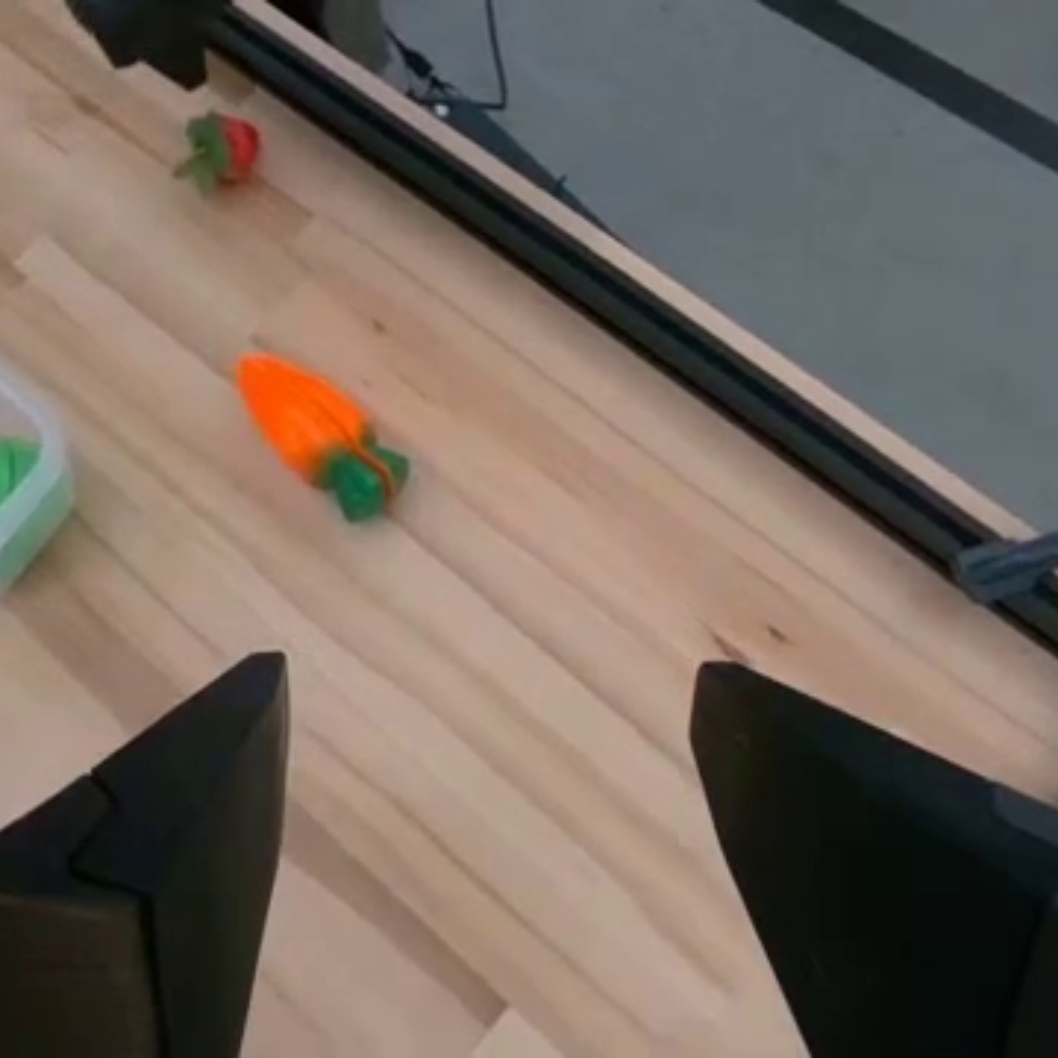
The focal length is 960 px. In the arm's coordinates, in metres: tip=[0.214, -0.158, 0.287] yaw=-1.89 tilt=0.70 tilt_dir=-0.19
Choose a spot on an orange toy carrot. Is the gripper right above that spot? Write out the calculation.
Orange toy carrot: pixel (315, 424)
Going straight down, the gripper lands at: (499, 823)
Offset right in the picture ≈ -0.070 m
Offset up in the picture ≈ 0.161 m
Picture right, in the arm's axes = (cos(yaw), sin(yaw)) = (cos(-1.89), sin(-1.89)) = (-0.314, -0.949)
Picture up, in the arm's axes = (-sin(yaw), cos(yaw)) = (0.949, -0.314)
Move = offset right × picture right + offset up × picture up = -0.070 × (-0.314, -0.949) + 0.161 × (0.949, -0.314) = (0.175, 0.016) m
Goal = tip + move = (0.214, -0.158) + (0.175, 0.016) = (0.389, -0.142) m
Distance to move = √(0.175² + 0.016²) = 0.176 m
Lined up (within 0.02 m)? 0.176 ≥ 0.02, so no
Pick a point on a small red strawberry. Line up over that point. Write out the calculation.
Small red strawberry: pixel (224, 136)
Going straight down, the gripper lands at: (499, 823)
Offset right in the picture ≈ -0.119 m
Offset up in the picture ≈ 0.315 m
Picture right, in the arm's axes = (cos(yaw), sin(yaw)) = (cos(-1.89), sin(-1.89)) = (-0.314, -0.949)
Picture up, in the arm's axes = (-sin(yaw), cos(yaw)) = (0.949, -0.314)
Move = offset right × picture right + offset up × picture up = -0.119 × (-0.314, -0.949) + 0.315 × (0.949, -0.314) = (0.336, 0.014) m
Goal = tip + move = (0.214, -0.158) + (0.336, 0.014) = (0.550, -0.144) m
Distance to move = √(0.336² + 0.014²) = 0.336 m
Lined up before the move (within 0.02 m)? 0.336 ≥ 0.02, so no
